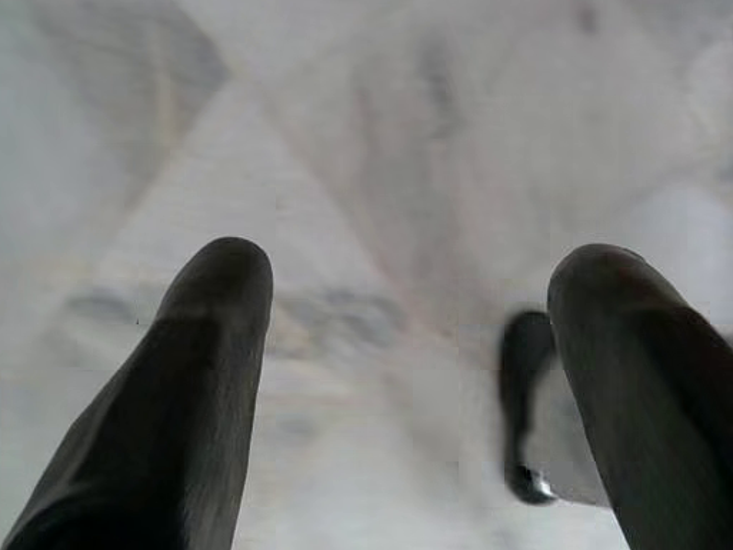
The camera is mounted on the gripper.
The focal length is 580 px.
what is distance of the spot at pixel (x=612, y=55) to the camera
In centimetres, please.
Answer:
about 60.5 centimetres
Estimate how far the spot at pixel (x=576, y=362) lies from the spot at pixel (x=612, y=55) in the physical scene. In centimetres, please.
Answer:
about 61.3 centimetres
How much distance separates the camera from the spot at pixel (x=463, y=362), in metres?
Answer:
about 0.626 metres
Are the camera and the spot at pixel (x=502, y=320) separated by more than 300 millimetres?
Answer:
yes
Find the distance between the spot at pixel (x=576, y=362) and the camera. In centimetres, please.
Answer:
about 9.3 centimetres
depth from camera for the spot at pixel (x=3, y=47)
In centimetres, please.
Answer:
about 84.1 centimetres
